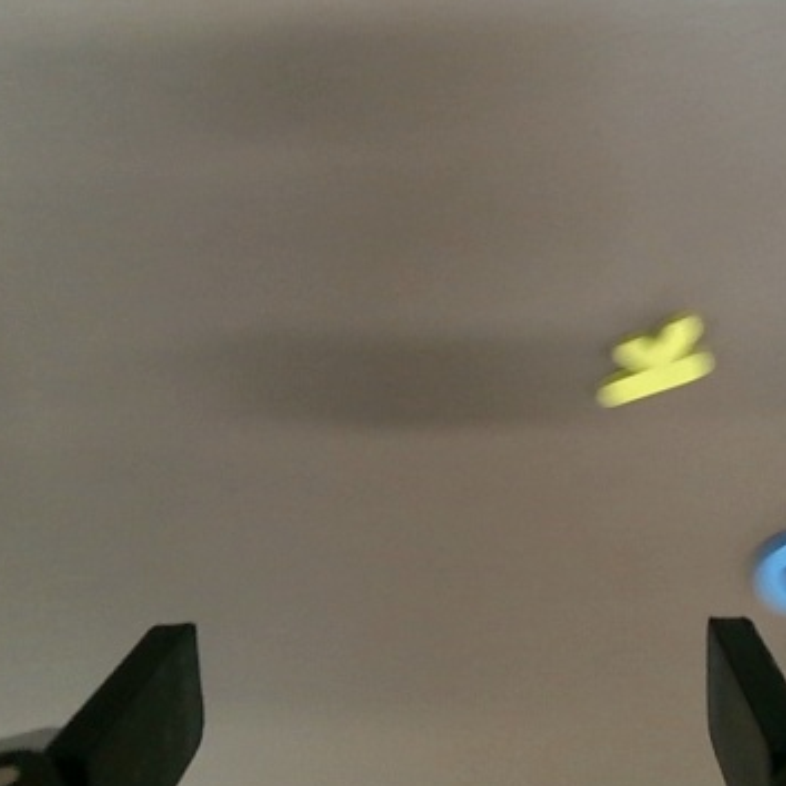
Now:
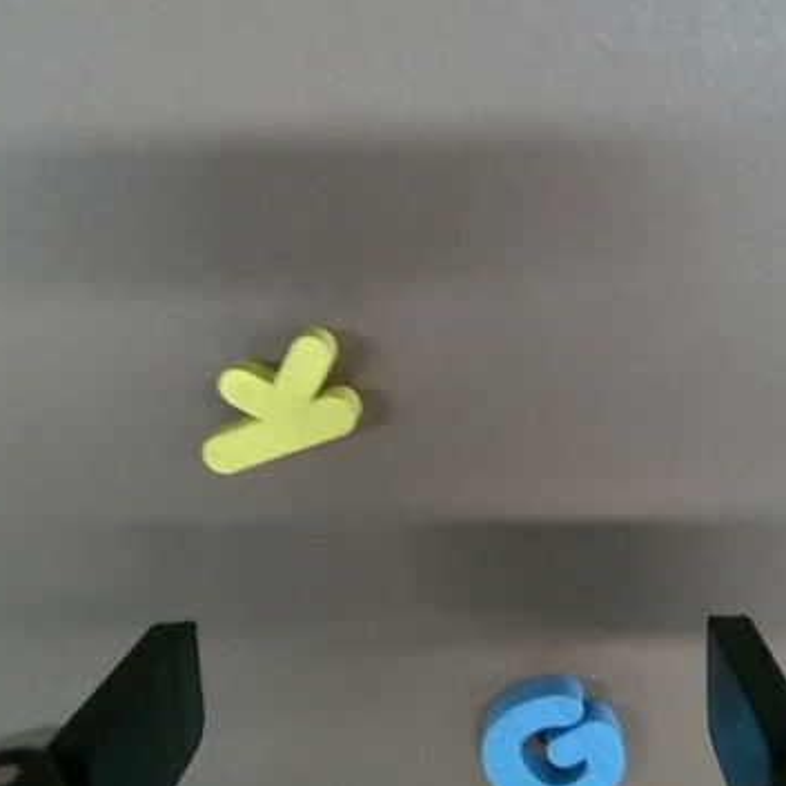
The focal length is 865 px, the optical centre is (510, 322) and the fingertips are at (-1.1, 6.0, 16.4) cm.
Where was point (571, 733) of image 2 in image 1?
out of view
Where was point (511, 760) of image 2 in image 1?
[771, 582]
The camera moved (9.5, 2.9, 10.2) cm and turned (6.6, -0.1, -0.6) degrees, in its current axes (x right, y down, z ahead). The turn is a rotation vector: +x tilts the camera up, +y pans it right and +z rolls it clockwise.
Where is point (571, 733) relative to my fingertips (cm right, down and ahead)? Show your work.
Same point in image 1: out of view, so can't triangulate
Depth ≈ 19.1 cm
Right of the camera = (x − centre x) × depth ÷ focal length = (571 − 510) × 19.1 ÷ 865 = 1.3 cm
Down from the camera = (y − centre y) × depth ÷ focal length = (733 − 322) × 19.1 ÷ 865 = 9.1 cm
From the fingertips = (right, down, depth) − fingertips = (1.3, 9.1, 19.1) − (-1.1, 6.0, 16.4) = (2.4, 3.1, 2.7) cm
Between the fingers? no
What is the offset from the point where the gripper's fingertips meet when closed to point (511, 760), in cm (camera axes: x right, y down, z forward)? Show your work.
Same point in image 1: (771, 582)
Lens distortion: small
Without the rotation = (771, 582) rotated by (-6.6, 0.1, 0.6) degrees = (781, 698)
Parallax in x = 781 − 511 = 270 px
Pixels from centre = 781 − 510 = 271 px
Depth = (focal length × move right − pixels from centre × move ahead) ÷ parallax = (865 × 9.5 − 271 × 10.2) ÷ 270 = (8217.5 − 2764.2) ÷ 270 = 5453.3 ÷ 270 = 20.2 cm
Right of the camera = (x − centre x) × depth ÷ focal length = (511 − 510) × 20.2 ÷ 865 = 0.0 cm
Down from the camera = (y − centre y) × depth ÷ focal length = (760 − 322) × 20.2 ÷ 865 = 10.2 cm
From the fingertips = (right, down, depth) − fingertips = (0.0, 10.2, 20.2) − (-1.1, 6.0, 16.4) = (1.1, 4.2, 3.8) cm
Between the fingers? no
